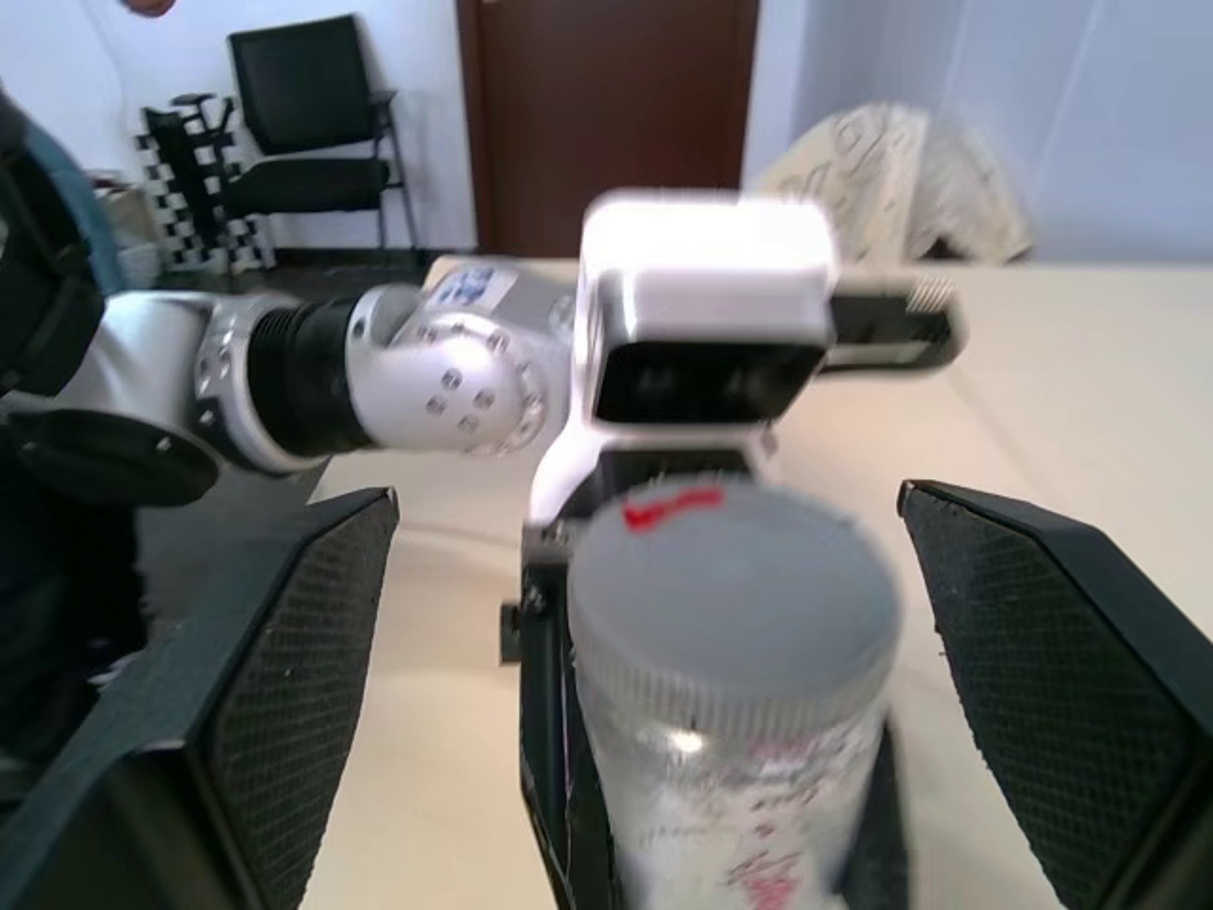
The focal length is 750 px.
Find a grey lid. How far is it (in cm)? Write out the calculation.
Location: (740, 615)
Opposite edges: (569, 576), (896, 641)
Size in the image = sqrt((896 - 569)**2 + (641 - 576)**2) = 333 px
True size ~ 4.1 cm
Depth = focal length * true size / size in the image = 750 * 4.1 / 333 = 9.2 cm
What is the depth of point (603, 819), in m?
0.108
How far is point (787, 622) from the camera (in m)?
0.089
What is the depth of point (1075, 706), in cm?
6.7
